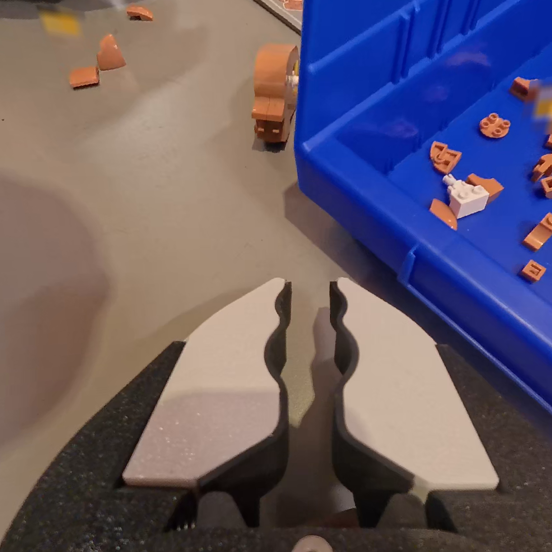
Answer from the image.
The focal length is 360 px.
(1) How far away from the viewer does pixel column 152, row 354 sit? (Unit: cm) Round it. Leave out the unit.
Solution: 17
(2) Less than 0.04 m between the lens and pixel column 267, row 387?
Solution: No.
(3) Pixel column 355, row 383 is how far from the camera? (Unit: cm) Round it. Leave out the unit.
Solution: 8
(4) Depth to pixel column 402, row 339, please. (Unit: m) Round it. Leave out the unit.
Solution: 0.09
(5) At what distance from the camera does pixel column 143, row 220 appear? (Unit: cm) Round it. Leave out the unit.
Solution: 20
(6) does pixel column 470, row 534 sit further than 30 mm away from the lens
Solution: Yes.
